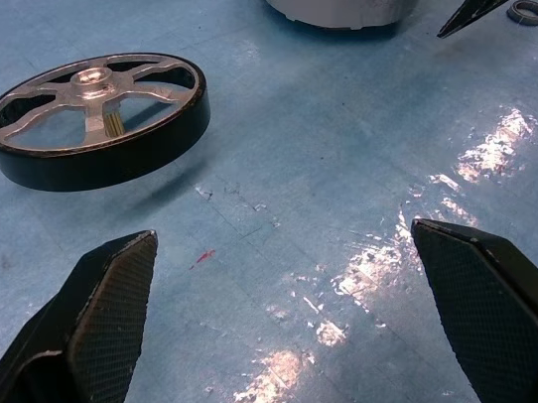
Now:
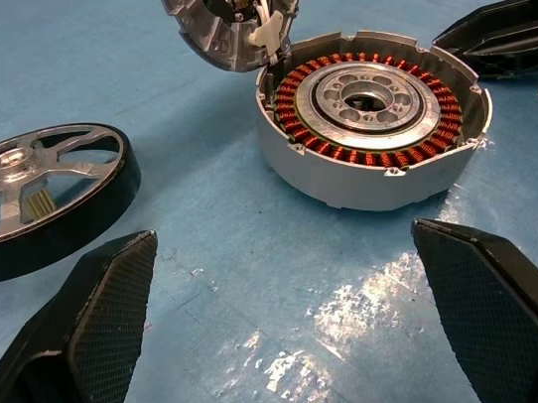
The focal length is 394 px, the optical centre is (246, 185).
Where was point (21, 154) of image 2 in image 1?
[99, 74]
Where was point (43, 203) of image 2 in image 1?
[119, 124]
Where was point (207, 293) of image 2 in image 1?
[269, 228]
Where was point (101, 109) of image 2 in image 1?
[164, 44]
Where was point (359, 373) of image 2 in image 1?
[413, 316]
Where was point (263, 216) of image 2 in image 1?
[325, 163]
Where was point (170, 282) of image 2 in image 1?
[233, 214]
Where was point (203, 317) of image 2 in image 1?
[265, 249]
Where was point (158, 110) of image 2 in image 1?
[221, 50]
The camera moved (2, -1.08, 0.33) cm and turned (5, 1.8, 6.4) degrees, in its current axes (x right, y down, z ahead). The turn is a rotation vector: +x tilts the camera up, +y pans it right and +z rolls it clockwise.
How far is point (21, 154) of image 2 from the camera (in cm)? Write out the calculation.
Same point in image 1: (99, 74)
Lens distortion: small
Corrected for the turn = (99, 74) rotated by (-5, -1.8, -6.4) degrees = (78, 127)
Parallax in x = 78 − 21 = 57 px
Pixels from centre = 78 − 246 = -168 px
Depth = (focal length × move right − pixels from centre × move ahead) / parallax = (394 × 2 − (-168) × 0.33) / 57 = (788 − (-55.44)) / 57 = 843.44 / 57 = 14.8 cm
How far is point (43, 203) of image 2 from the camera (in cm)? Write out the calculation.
Same point in image 1: (119, 124)
Lens distortion: small
Corrected for the turn = (119, 124) rotated by (-5, -1.8, -6.4) degrees = (102, 173)
Parallax in x = 102 − 43 = 59 px
Pixels from centre = 102 − 246 = -144 px
Depth = (focal length × move right − pixels from centre × move ahead) / parallax = (394 × 2 − (-144) × 0.33) / 59 = (788 − (-47.52)) / 59 = 835.52 / 59 = 14.2 cm
